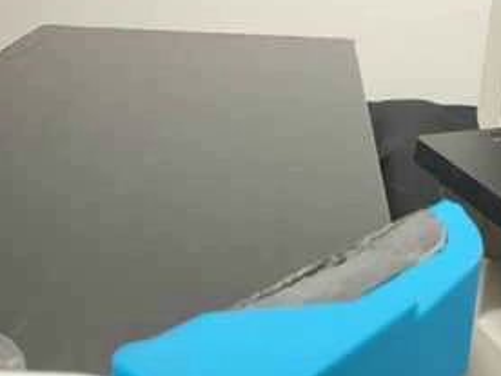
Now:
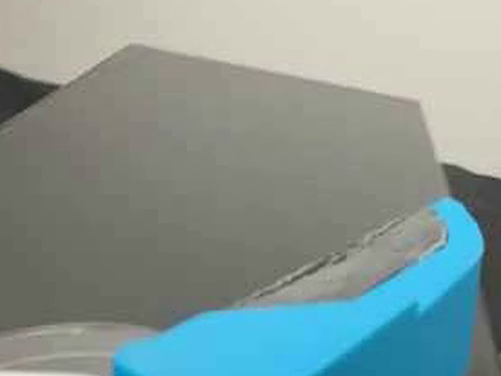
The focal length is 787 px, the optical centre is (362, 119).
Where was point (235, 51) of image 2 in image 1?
[176, 20]
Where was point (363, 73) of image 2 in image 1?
[311, 21]
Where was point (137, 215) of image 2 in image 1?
[16, 206]
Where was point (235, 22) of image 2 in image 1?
out of view
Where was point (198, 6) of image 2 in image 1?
out of view
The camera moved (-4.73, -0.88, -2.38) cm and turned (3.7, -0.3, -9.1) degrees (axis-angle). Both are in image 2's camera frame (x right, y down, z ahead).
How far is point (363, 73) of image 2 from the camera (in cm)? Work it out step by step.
Match in image 1: (311, 21)
Lens distortion: small
Without the rotation = (311, 21) rotated by (-3.7, 0.3, 9.1) degrees = (327, 66)
Parallax in x = 327 - 363 = -36 px
Pixels from centre = 327 - 362 = -35 px
Depth = (focal length × move right - pixels from centre × move ahead) / parallax = (787 × (-4.73) - (-35) × (-2.38)) / (-36) = (-3722.51 - 83.3) / (-36) = -3805.81 / (-36) = 105.7 cm
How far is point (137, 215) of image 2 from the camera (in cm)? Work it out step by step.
Match in image 1: (16, 206)
Lens distortion: small
Without the rotation = (16, 206) rotated by (-3.7, 0.3, 9.1) degrees = (5, 201)
Parallax in x = 5 - 137 = -132 px
Pixels from centre = 5 - 362 = -357 px
Depth = (focal length × move right - pixels from centre × move ahead) / parallax = (787 × (-4.73) - (-357) × (-2.38)) / (-132) = (-3722.51 - 849.66) / (-132) = -4572.17 / (-132) = 34.6 cm
